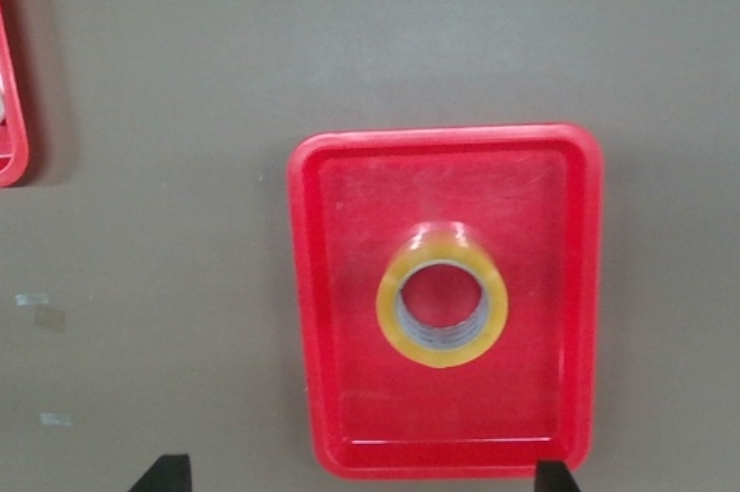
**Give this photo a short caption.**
Roll of tape in a red tray

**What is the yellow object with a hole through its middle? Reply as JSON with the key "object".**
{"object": "roll of tape"}

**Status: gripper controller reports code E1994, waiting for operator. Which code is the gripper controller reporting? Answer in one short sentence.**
The gripper controller is reporting code E1994.

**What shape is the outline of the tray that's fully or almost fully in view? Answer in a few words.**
Rectangle with rounded corners

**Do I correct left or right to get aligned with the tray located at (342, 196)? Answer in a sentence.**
For alignment with the tray located at (342, 196), the direction of travel is left.

